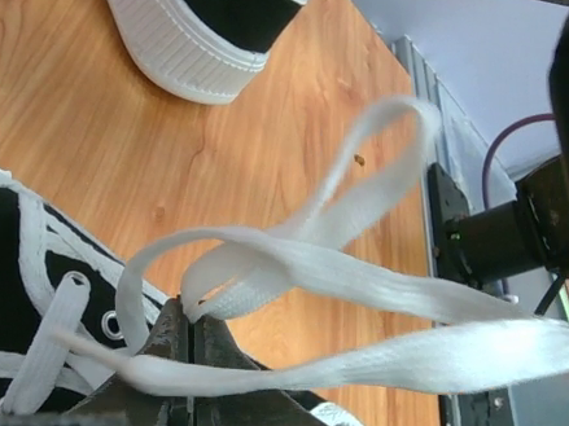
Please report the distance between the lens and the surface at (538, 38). 73.9 centimeters
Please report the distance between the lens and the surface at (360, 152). 47.0 centimeters
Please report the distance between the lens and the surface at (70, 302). 14.0 centimeters
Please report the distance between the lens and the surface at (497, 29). 73.0 centimeters
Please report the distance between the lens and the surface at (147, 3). 26.3 centimeters
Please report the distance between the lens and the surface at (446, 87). 79.2 centimeters
